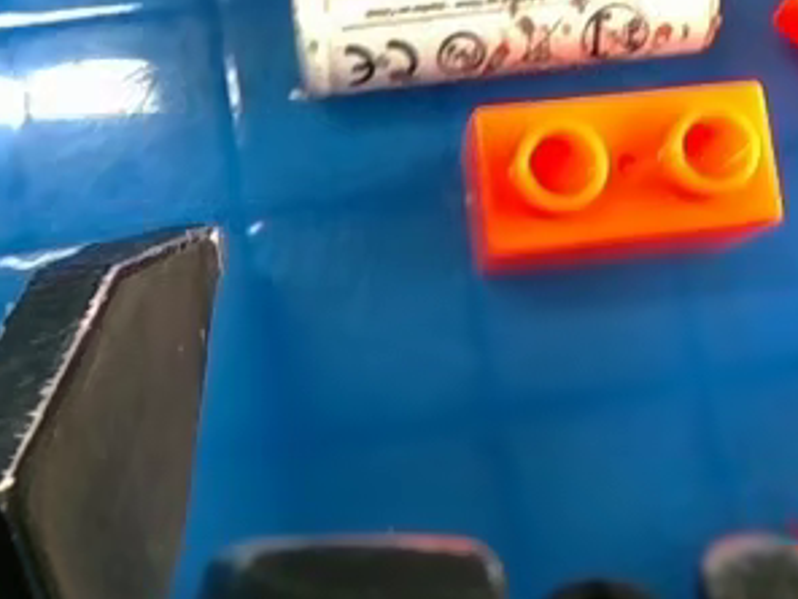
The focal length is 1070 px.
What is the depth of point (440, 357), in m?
0.120
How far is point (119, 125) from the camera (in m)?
0.123
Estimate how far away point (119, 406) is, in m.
0.075
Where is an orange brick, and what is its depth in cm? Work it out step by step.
Position in the image: (599, 176)
Opposite edges: (470, 191), (773, 156)
Span in pixels = √((773 − 470)² + (191 − 156)²) = 305 px
Real span ≈ 3.1 cm
Distance from the camera = focal length × real span / span in pixels = 1070 × 3.1 / 305 = 10.9 cm
